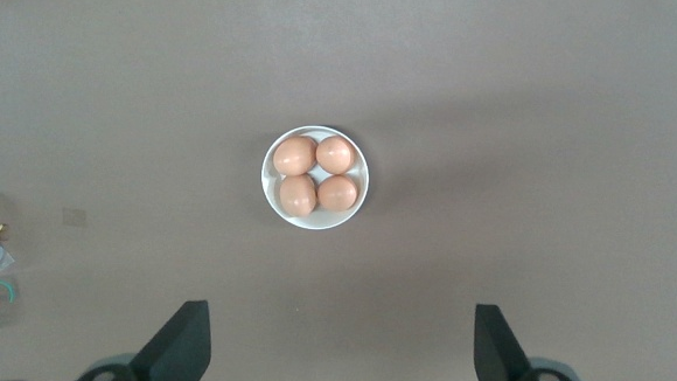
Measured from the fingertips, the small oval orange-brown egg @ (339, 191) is 0.345 m away.
